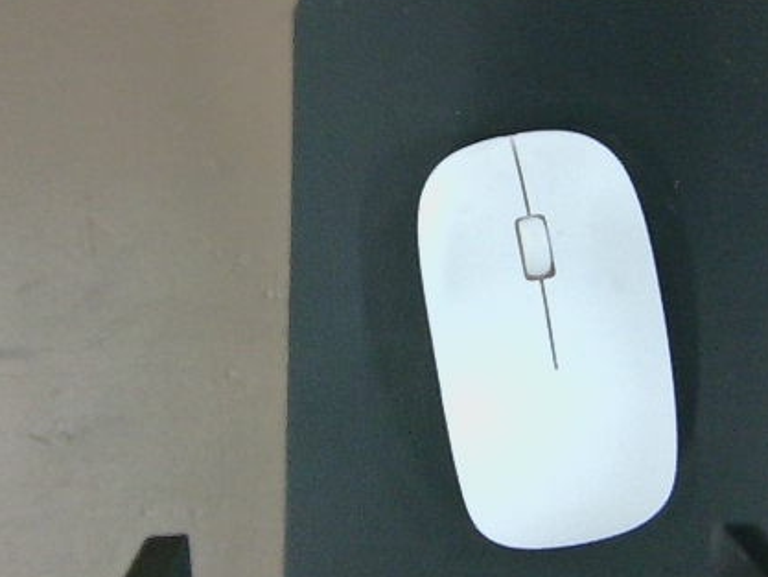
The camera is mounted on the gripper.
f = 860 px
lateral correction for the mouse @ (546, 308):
right by 2.8 centimeters
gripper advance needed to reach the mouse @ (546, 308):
5.4 centimeters
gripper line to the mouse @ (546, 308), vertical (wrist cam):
up by 3.5 centimeters
